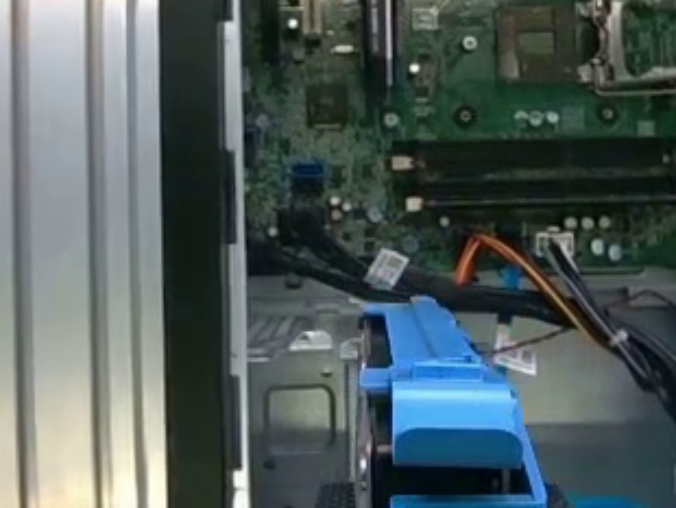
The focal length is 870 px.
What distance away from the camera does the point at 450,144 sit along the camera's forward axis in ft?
1.437

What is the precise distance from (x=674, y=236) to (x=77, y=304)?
31.8 centimetres

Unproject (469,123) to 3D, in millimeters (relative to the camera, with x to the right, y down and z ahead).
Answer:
(69, -68, 444)

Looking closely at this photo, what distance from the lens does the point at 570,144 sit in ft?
1.440

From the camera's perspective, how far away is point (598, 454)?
470 millimetres

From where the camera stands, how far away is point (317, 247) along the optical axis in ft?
1.301

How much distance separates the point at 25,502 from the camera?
471 mm

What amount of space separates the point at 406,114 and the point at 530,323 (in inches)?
4.90

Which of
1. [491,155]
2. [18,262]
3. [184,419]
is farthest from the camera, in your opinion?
[18,262]

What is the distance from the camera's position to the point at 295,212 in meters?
0.437

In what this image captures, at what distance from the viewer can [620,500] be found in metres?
0.469

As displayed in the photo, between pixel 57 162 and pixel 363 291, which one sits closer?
pixel 363 291

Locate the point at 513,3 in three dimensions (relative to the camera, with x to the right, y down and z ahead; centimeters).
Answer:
(9.2, -13.2, 44.2)

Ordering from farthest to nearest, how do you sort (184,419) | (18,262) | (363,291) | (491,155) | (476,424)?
1. (18,262)
2. (491,155)
3. (363,291)
4. (184,419)
5. (476,424)

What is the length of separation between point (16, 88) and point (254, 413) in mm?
215

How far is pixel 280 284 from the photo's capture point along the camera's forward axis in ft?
1.482

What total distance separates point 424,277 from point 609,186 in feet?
0.409

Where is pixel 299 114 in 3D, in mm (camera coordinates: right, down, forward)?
(-19, -72, 444)

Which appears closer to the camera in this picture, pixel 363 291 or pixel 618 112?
pixel 363 291

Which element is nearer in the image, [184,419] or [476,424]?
[476,424]

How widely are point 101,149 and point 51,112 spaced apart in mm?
34

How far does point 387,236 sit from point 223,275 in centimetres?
16.5

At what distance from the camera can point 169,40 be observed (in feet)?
0.943
